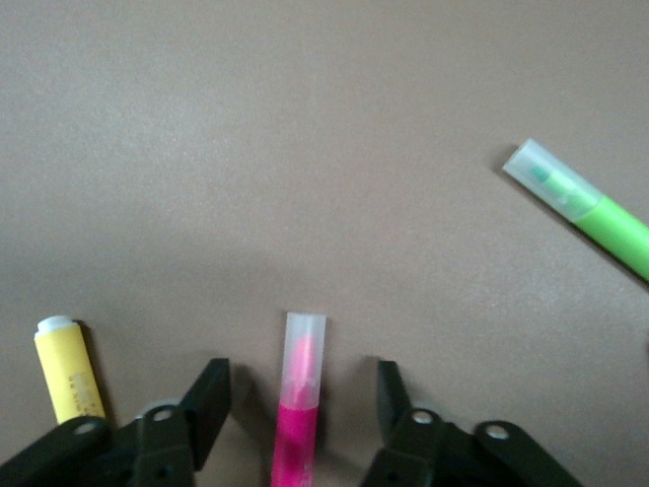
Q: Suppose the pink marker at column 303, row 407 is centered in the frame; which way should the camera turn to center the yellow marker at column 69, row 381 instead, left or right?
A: left
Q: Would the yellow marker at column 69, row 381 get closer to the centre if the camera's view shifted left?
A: yes
